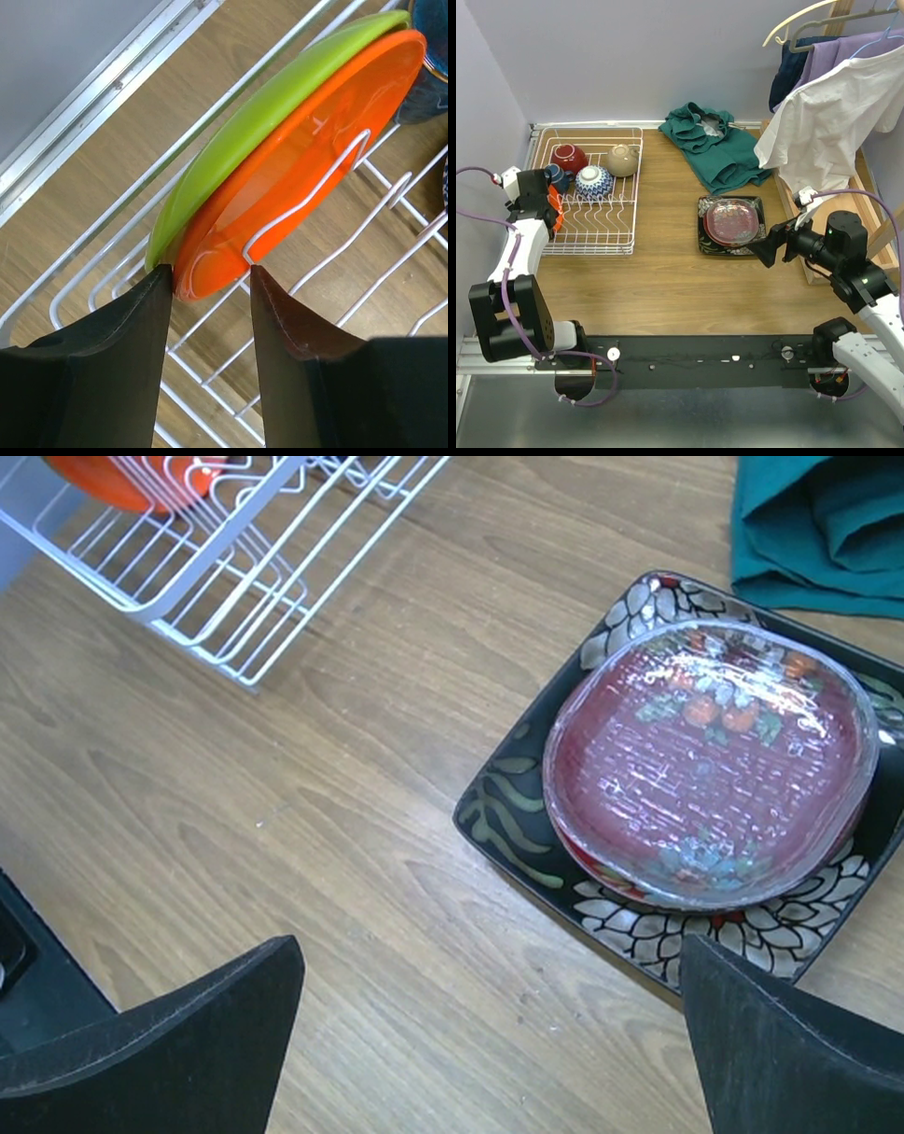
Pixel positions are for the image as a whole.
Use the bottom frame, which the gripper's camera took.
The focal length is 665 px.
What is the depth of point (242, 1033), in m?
0.117
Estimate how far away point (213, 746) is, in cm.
46.1
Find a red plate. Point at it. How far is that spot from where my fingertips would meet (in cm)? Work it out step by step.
Where the fingertips would meet: pixel (487, 952), depth ~ 14.9 cm
Red plate: pixel (703, 743), depth ~ 33.4 cm
Ahead = object depth - fingertip depth = 33.4 - 14.9 = 18.5 cm
Right of the fingertips ~ 10.2 cm
Down from the fingertips ~ -8.1 cm
Distance = sqrt(ahead**2 + right**2 + down**2) = sqrt(18.5**2 + 10.2**2 + (-8.1)**2) = 22.6 cm
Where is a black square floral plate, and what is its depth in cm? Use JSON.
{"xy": [527, 809], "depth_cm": 35.8}
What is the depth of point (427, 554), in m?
0.465
